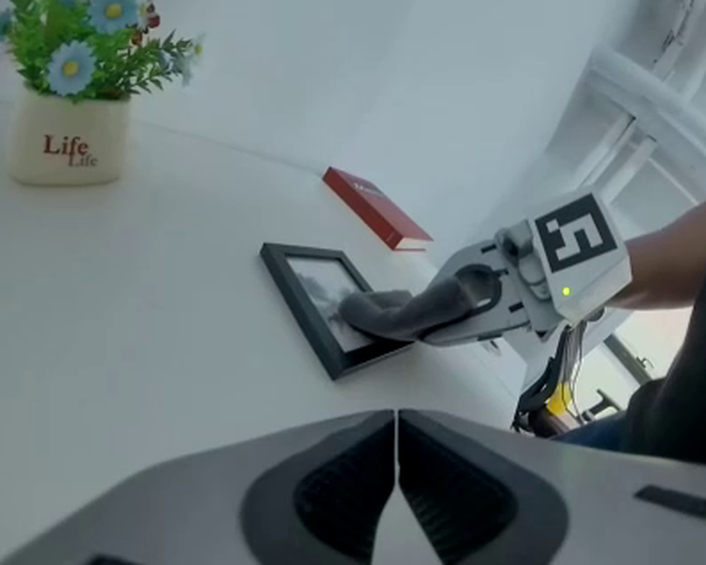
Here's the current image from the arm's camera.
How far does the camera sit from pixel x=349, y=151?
It's 60.8 cm away.
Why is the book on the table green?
The book isn't green; its cover is red.
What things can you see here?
Potted flowers, a red book, a picture frame, a gripping device, an arm
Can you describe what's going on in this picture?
A gripping device with a black and white marker on it reaches onto a dark-framed picture lying on a white surface, near a red book and a pot of blue flowers, with another gripper's jaws in the foreground.
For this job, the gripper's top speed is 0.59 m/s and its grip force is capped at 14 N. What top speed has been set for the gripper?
The gripper's top speed is set to 0.59 m/s.
